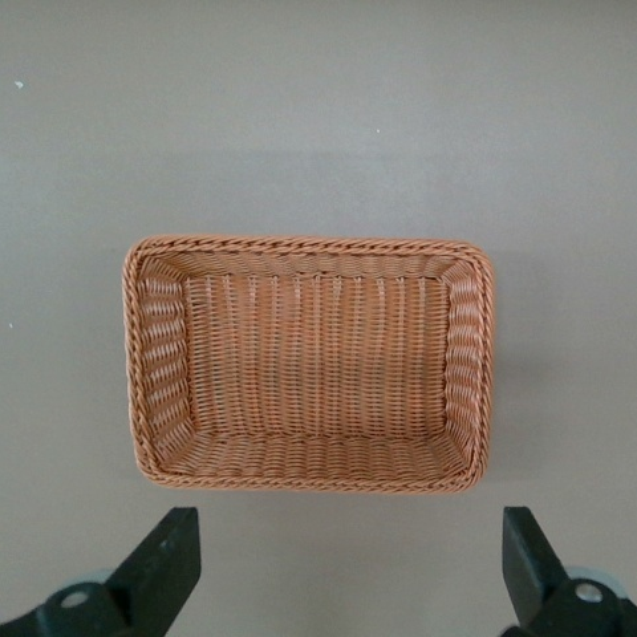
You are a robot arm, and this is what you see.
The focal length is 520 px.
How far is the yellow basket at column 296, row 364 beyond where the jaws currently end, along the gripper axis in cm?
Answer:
37.1cm.
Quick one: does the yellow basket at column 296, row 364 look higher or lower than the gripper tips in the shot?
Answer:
Higher.
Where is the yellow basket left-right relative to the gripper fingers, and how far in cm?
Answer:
Left 8.2cm.
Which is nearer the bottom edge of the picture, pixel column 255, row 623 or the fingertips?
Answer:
Pixel column 255, row 623.
